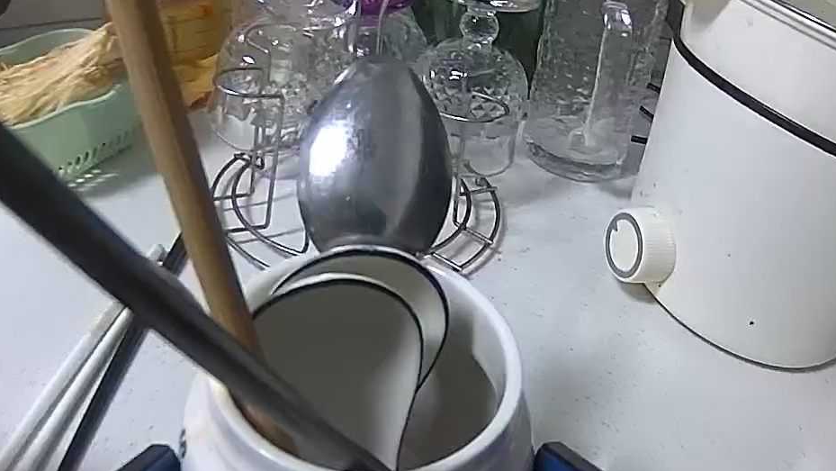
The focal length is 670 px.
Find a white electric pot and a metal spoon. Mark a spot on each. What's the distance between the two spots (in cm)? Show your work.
White electric pot: at (810, 123), depth ≈ 22.6 cm
Metal spoon: at (375, 180), depth ≈ 14.7 cm
Difference in the image plane ≈ 19.5 cm
Depth difference = 22.6 - 14.7 = 7.9 cm
Straight-line distance = sqrt(difference in the image plane^2 + depth difference^2) = sqrt(19.5^2 + 7.9^2) = 21.0 cm
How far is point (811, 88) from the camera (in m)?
0.219
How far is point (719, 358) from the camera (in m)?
0.313
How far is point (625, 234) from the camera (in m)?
0.325
